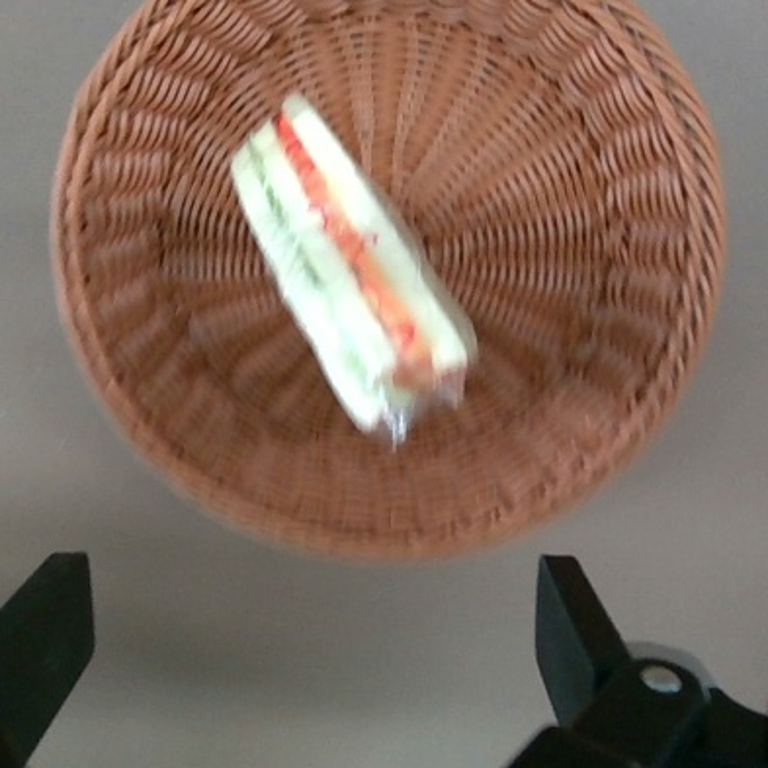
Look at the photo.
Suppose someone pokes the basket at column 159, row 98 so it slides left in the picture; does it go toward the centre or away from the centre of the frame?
away from the centre
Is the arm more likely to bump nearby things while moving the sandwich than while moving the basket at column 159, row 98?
no
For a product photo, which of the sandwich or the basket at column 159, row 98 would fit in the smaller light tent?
the sandwich
